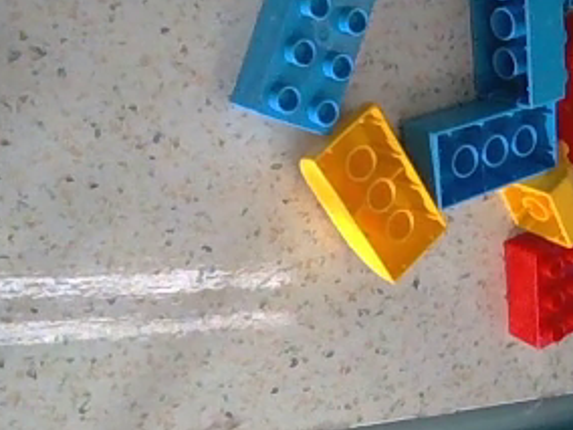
Direction check: does moving the yellow brick at [376, 190] to the red brick at [545, 287] mean going left or right in the image?
=> right
The red brick at [545, 287] stays put; if you carried the blue brick at [305, 29] there, would you move it right or left across the image?
=> right
Given a 75 millimetres finger opening, is the yellow brick at [376, 190] too wide? Return a boolean.
=> false
Assuming the red brick at [545, 287] stays put, should the blue brick at [305, 29] be carried down or up in the picture to reach it?
=> down
As seen in the frame, should the yellow brick at [376, 190] be carried up or down to reach the red brick at [545, 287]?
=> down
